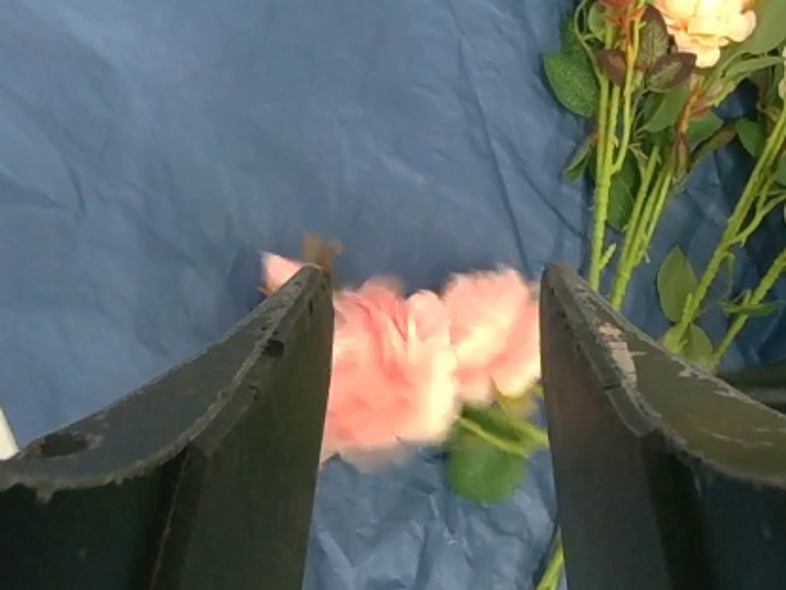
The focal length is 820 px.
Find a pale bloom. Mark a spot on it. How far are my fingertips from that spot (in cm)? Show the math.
Where the fingertips would meet: at (432, 285), depth: about 14.9 cm
Pale bloom: at (488, 297), depth: about 36.0 cm
Ahead = object depth - fingertip depth = 36.0 - 14.9 = 21.1 cm
Right of the fingertips: about 2.2 cm
Down from the fingertips: about 3.2 cm
Straight-line distance = sqrt(ahead^2 + right^2 + down^2) = sqrt(21.1^2 + 2.2^2 + 3.2^2) = 21.5 cm
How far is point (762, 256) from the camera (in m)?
0.487
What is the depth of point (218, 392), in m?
0.088
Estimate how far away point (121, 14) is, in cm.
34.3
